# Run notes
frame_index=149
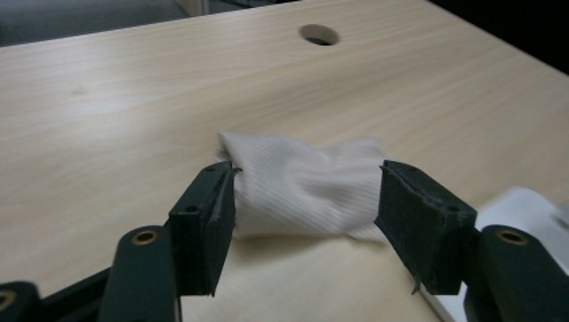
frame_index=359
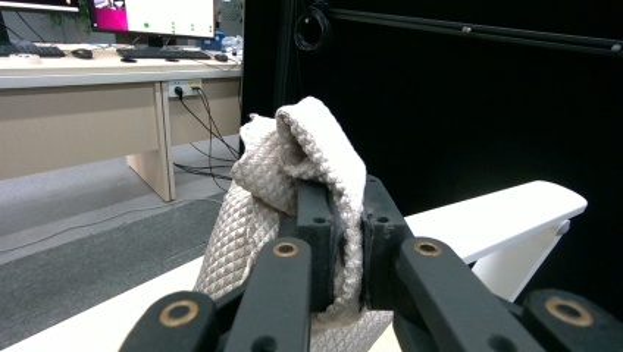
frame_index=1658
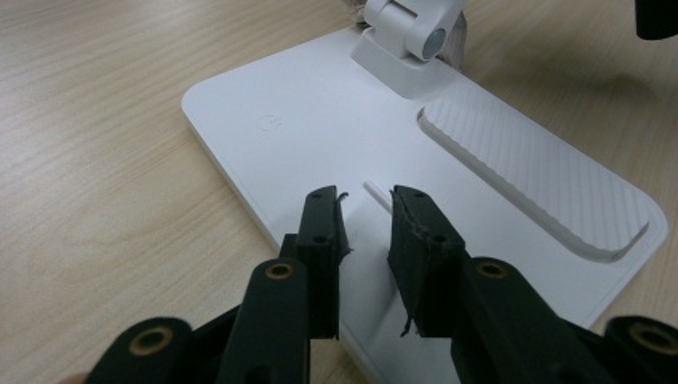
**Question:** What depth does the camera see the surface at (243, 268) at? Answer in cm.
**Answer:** Roughly 12 centimetres.

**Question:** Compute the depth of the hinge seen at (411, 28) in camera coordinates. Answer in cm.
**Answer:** Roughly 14 centimetres.

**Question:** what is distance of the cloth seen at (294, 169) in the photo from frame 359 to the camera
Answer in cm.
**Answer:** Roughly 11 centimetres.

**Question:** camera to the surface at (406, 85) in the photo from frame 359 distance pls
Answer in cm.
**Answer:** Roughly 120 centimetres.

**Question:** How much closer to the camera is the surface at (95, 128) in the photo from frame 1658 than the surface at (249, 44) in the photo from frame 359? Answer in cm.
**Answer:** 124 centimetres.

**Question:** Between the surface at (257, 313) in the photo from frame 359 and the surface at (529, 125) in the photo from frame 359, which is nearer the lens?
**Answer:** The surface at (257, 313) in the photo from frame 359.

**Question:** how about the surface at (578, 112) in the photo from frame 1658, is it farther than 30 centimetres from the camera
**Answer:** No.

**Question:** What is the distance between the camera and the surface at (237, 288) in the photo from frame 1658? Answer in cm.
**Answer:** Roughly 12 centimetres.

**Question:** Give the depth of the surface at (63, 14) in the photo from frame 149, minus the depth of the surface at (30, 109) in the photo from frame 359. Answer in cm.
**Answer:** 30 centimetres.

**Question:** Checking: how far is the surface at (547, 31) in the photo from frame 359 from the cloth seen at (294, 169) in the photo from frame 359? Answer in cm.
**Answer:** Roughly 112 centimetres.

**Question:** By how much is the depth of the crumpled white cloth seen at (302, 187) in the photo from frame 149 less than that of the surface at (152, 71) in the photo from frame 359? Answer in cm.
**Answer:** 122 centimetres.

